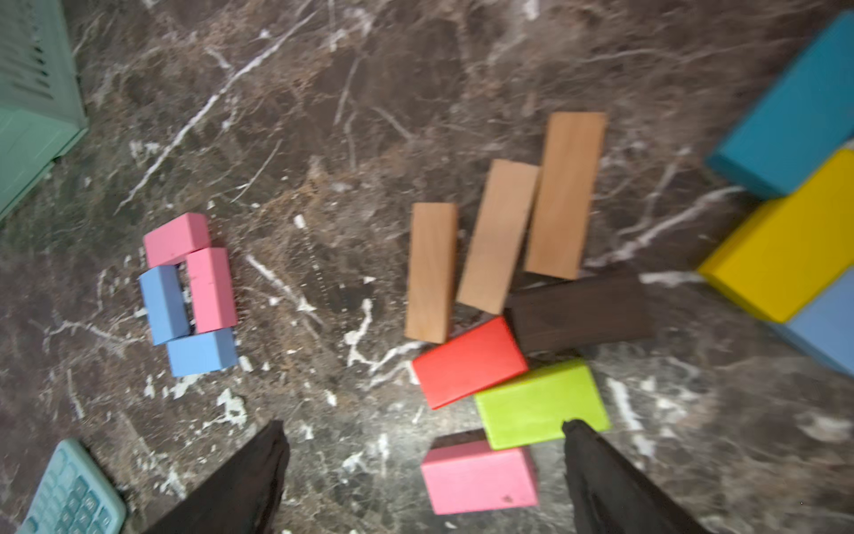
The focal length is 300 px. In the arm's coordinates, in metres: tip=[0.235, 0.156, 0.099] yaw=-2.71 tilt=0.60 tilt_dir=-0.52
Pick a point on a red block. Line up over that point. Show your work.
Red block: pixel (478, 360)
Going straight down, the gripper lands at: (475, 368)
Offset right in the picture: about 0.002 m
Offset up in the picture: about 0.004 m
Picture right, in the arm's axes = (cos(yaw), sin(yaw)) = (cos(-2.71), sin(-2.71)) = (-0.908, -0.418)
Picture up, in the arm's axes = (-sin(yaw), cos(yaw)) = (0.418, -0.908)
Move = offset right * picture right + offset up * picture up = 0.002 * (-0.908, -0.418) + 0.004 * (0.418, -0.908) = (0.000, -0.004) m
Goal = tip + move = (0.235, 0.156) + (0.000, -0.004) = (0.235, 0.152) m
Distance to move = sqrt(0.000^2 + (-0.004)^2) = 0.004 m
Lined up already (within 0.02 m)? 0.004 < 0.02, so yes
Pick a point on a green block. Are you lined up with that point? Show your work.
Green block: pixel (526, 408)
Going straight down, the gripper lands at: (475, 368)
Offset right in the picture: about 0.026 m
Offset up in the picture: about -0.018 m
Picture right, in the arm's axes = (cos(yaw), sin(yaw)) = (cos(-2.71), sin(-2.71)) = (-0.908, -0.418)
Picture up, in the arm's axes = (-sin(yaw), cos(yaw)) = (0.418, -0.908)
Move = offset right * picture right + offset up * picture up = 0.026 * (-0.908, -0.418) + (-0.018) * (0.418, -0.908) = (-0.031, 0.005) m
Goal = tip + move = (0.235, 0.156) + (-0.031, 0.005) = (0.204, 0.161) m
Distance to move = sqrt((-0.031)^2 + 0.005^2) = 0.031 m
Lined up (within 0.02 m)? 0.031 >= 0.02, so no
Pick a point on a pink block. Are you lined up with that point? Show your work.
Pink block: pixel (476, 479)
Going straight down, the gripper lands at: (475, 368)
Offset right in the picture: about 0.000 m
Offset up in the picture: about -0.060 m
Picture right, in the arm's axes = (cos(yaw), sin(yaw)) = (cos(-2.71), sin(-2.71)) = (-0.908, -0.418)
Picture up, in the arm's axes = (-sin(yaw), cos(yaw)) = (0.418, -0.908)
Move = offset right * picture right + offset up * picture up = 0.000 * (-0.908, -0.418) + (-0.060) * (0.418, -0.908) = (-0.025, 0.054) m
Goal = tip + move = (0.235, 0.156) + (-0.025, 0.054) = (0.210, 0.210) m
Distance to move = sqrt((-0.025)^2 + 0.054^2) = 0.060 m
Lined up (within 0.02 m)? 0.060 >= 0.02, so no
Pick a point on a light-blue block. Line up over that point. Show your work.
Light-blue block: pixel (158, 281)
Going straight down, the gripper lands at: (475, 368)
Offset right in the picture: about -0.272 m
Offset up in the picture: about 0.039 m
Picture right, in the arm's axes = (cos(yaw), sin(yaw)) = (cos(-2.71), sin(-2.71)) = (-0.908, -0.418)
Picture up, in the arm's axes = (-sin(yaw), cos(yaw)) = (0.418, -0.908)
Move = offset right * picture right + offset up * picture up = -0.272 * (-0.908, -0.418) + 0.039 * (0.418, -0.908) = (0.263, 0.078) m
Goal = tip + move = (0.235, 0.156) + (0.263, 0.078) = (0.498, 0.234) m
Distance to move = sqrt(0.263^2 + 0.078^2) = 0.274 m
Lined up already (within 0.02 m)? 0.274 >= 0.02, so no
